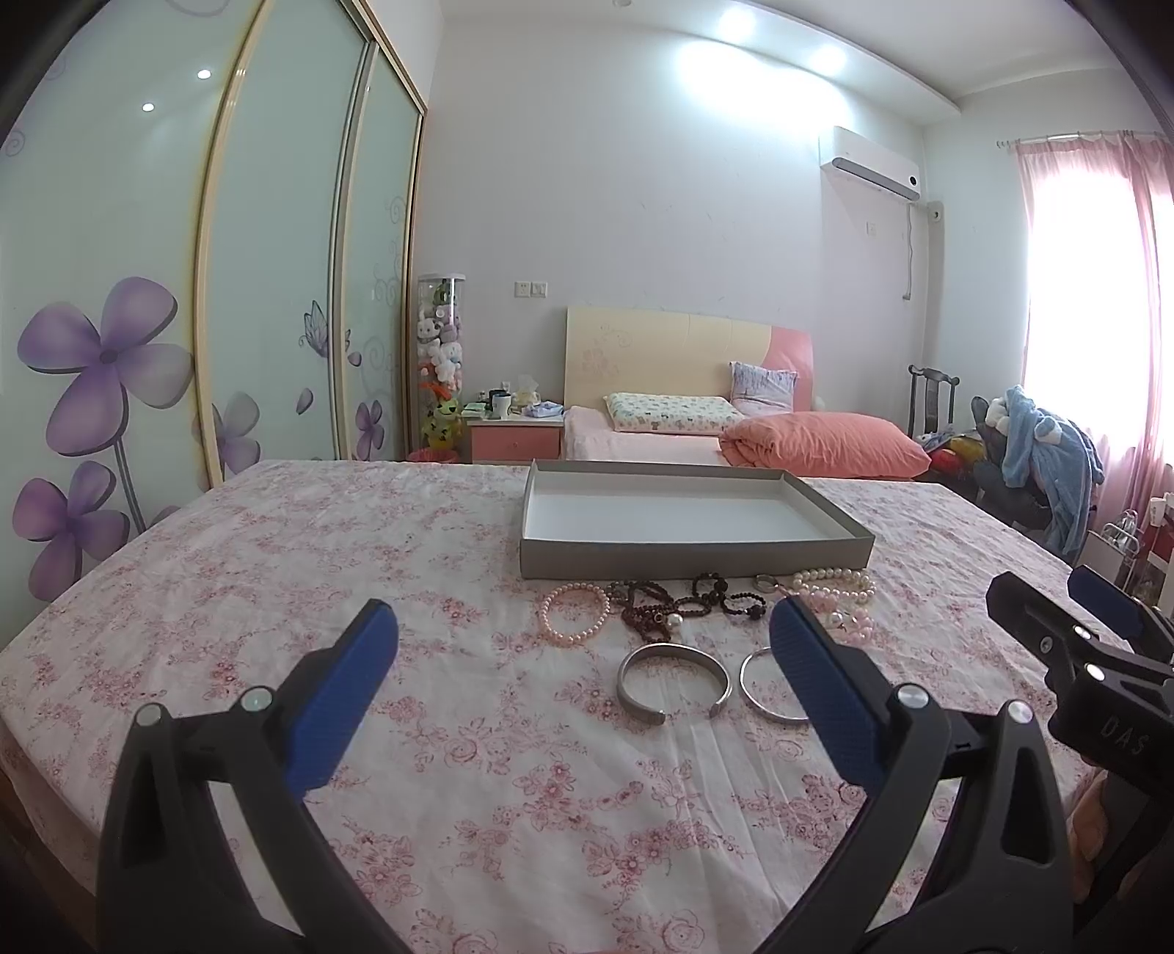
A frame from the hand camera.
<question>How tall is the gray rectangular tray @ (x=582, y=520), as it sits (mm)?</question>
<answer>36mm</answer>
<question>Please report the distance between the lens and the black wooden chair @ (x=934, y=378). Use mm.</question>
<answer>2092mm</answer>
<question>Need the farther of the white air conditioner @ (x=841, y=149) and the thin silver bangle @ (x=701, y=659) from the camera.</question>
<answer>The white air conditioner</answer>
